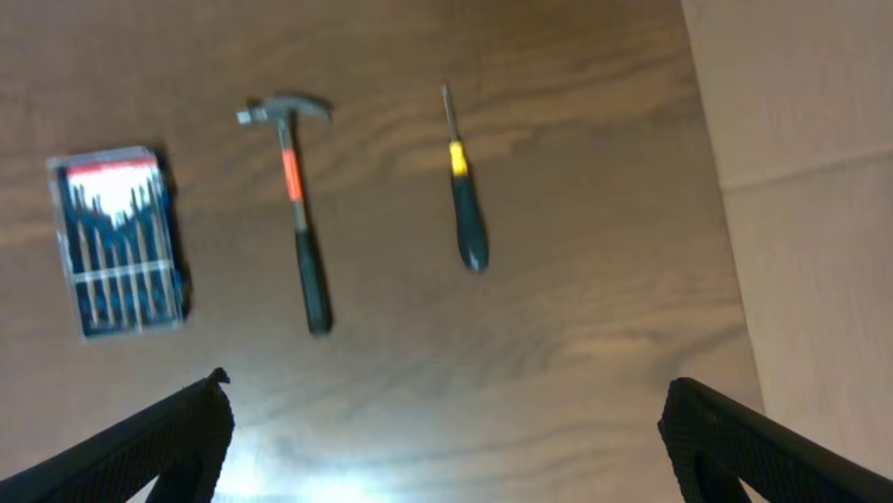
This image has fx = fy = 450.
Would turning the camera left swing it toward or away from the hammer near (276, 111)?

toward

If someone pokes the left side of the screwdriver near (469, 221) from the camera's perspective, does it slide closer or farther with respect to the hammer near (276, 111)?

farther

